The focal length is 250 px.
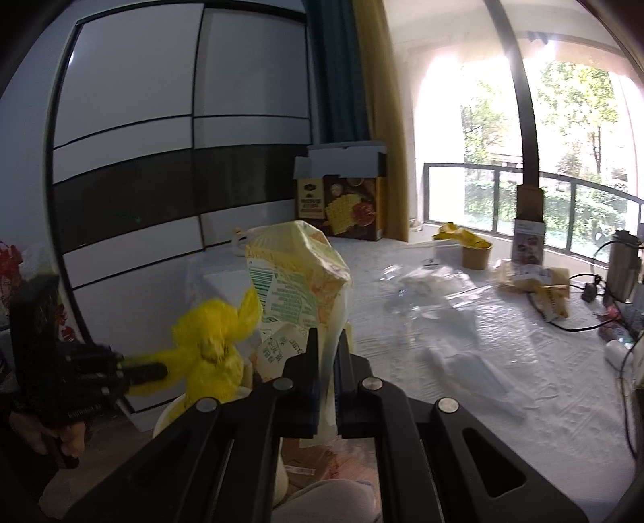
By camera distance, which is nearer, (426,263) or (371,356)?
(371,356)

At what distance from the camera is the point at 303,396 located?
75 mm

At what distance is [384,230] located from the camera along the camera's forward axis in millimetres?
862

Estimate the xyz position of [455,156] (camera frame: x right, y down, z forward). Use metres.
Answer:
(1.291, -1.136, 2.035)

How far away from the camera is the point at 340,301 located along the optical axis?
4.03 inches

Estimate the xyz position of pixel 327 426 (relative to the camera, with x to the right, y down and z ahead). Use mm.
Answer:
(1, 83, 113)

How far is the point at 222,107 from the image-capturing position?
28.60 inches

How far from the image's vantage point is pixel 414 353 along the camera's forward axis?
0.944 ft

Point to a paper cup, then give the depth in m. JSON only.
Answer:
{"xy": [477, 255], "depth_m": 0.536}

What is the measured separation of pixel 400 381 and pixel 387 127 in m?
0.80

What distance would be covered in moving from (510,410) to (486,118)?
2517 millimetres

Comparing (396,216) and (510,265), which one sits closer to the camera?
(510,265)

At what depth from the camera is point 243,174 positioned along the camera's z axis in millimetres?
874

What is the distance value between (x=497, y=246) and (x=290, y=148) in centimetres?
188.4

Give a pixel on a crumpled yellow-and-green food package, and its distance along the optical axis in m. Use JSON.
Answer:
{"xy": [298, 273], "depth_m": 0.125}

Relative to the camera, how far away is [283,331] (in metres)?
0.14

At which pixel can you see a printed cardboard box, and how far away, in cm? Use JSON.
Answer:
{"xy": [342, 201], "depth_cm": 82.7}

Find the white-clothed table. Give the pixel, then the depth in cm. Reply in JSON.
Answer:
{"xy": [503, 382], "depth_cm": 20.8}

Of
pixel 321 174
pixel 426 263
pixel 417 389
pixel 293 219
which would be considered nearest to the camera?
pixel 417 389

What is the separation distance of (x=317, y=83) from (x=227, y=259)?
85.4 centimetres

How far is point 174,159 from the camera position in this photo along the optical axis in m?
0.67
